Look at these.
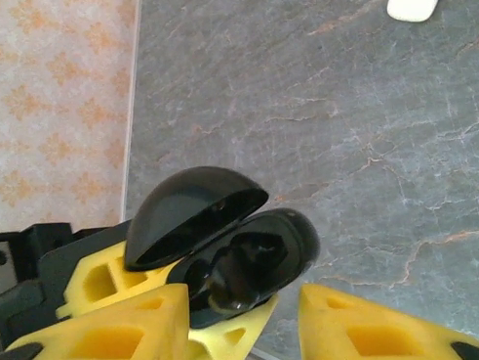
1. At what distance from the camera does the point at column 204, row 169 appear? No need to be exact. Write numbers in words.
one hundred millimetres
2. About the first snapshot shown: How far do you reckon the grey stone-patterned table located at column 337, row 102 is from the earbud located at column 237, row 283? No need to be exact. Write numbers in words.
three hundred fifty-three millimetres
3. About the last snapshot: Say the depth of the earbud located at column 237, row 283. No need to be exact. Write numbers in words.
one hundred four millimetres
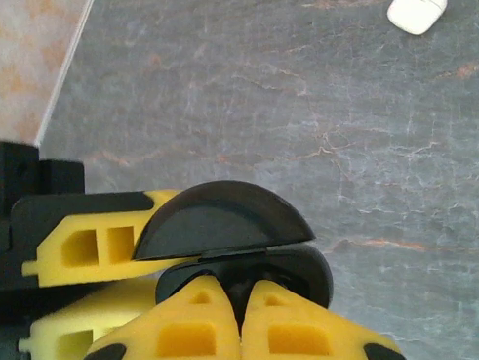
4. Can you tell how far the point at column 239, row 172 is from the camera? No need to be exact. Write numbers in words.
four hundred forty-six millimetres
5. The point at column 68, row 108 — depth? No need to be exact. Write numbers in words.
six hundred millimetres
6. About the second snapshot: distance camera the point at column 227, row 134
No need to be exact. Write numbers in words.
four hundred fifty-seven millimetres
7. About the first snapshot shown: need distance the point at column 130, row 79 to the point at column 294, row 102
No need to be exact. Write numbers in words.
four hundred forty millimetres
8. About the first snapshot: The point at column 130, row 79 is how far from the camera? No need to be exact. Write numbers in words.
seven hundred seventy millimetres
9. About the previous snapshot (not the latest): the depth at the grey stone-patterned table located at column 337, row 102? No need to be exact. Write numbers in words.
four hundred twenty millimetres
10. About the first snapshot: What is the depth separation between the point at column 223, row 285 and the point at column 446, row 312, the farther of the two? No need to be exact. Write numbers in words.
two hundred forty-five millimetres
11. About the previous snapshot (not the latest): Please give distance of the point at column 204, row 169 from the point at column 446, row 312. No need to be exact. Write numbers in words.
three hundred forty-one millimetres
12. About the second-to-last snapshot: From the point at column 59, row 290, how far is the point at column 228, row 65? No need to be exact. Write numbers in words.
four hundred forty-nine millimetres
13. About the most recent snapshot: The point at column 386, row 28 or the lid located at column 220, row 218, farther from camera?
the point at column 386, row 28
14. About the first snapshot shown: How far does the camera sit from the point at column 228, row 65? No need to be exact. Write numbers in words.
five hundred twenty-eight millimetres
